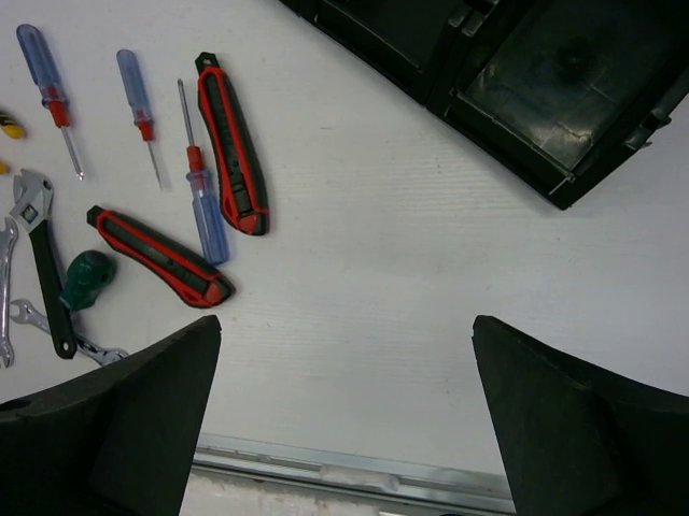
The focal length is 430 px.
Query: Distance between end-effector fingertips and the blue-handled screwdriver at pixel (207, 209)? No need to be exact.
Result: 25 centimeters
Query: How far away is the red-black utility knife at pixel (240, 177) from the hand's fingertips? No need to be exact.
Result: 23 centimeters
Query: Operator question: is the silver wrench at pixel (29, 316) on the right of the gripper? (yes/no)
Result: no
